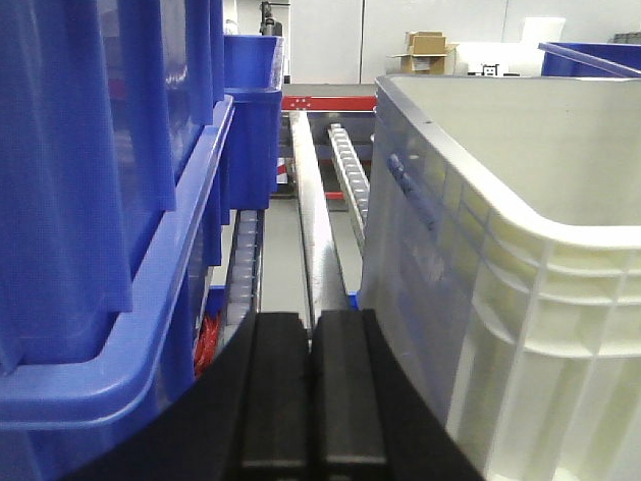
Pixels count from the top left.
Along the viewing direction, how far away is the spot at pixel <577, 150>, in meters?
I'd say 0.463 meters.

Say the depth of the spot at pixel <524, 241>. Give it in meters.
0.183 meters or so.

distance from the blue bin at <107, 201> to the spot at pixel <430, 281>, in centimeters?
Just about 17.4 centimeters.

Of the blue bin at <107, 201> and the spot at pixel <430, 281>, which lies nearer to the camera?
The blue bin at <107, 201>, I think.

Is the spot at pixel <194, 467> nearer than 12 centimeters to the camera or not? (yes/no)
Yes.

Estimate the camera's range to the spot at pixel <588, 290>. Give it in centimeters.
18.9 centimeters or so.

